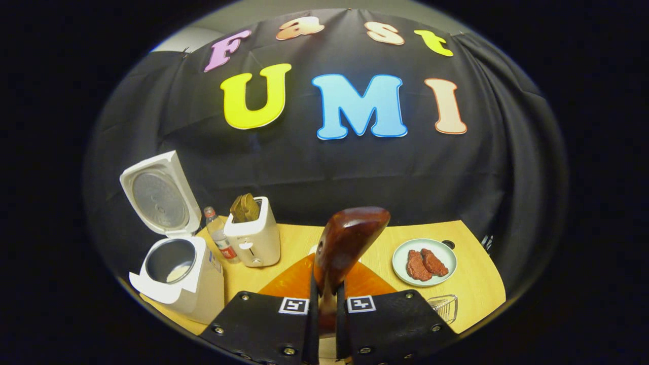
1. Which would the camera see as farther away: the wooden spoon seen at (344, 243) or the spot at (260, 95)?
the spot at (260, 95)
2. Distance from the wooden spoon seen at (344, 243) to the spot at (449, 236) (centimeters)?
59.6 cm
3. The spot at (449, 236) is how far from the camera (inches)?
17.0 in
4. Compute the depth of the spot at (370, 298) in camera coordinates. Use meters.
0.067 m
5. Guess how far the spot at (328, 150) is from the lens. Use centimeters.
60.9 cm
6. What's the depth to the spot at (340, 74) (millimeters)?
490 mm
